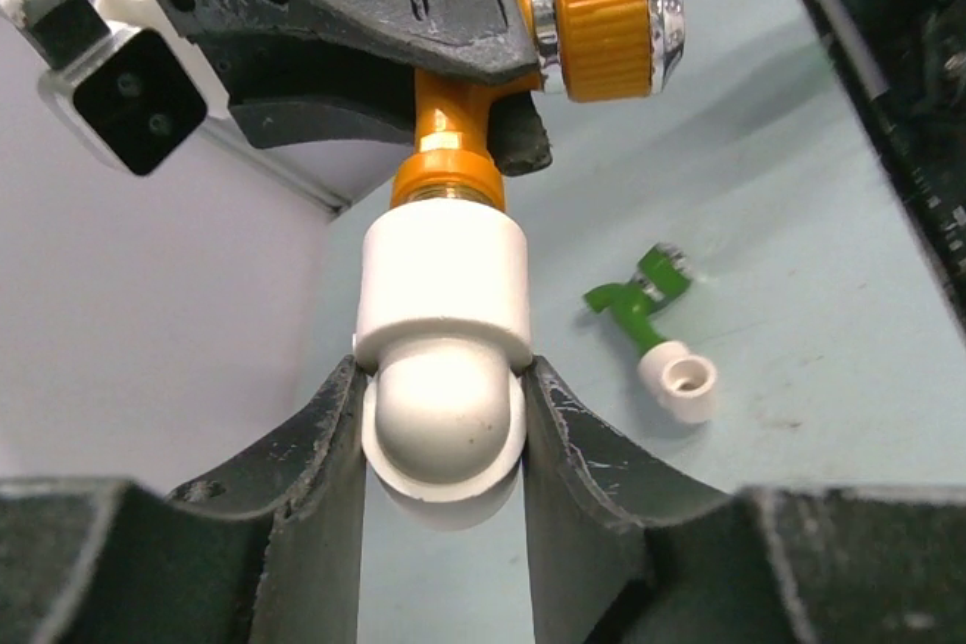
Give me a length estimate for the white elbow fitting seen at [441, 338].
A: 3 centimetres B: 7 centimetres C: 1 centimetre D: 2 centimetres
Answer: B: 7 centimetres
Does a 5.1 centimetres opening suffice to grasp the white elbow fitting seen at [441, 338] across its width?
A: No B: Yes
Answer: B: Yes
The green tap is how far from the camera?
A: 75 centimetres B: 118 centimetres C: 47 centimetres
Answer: C: 47 centimetres
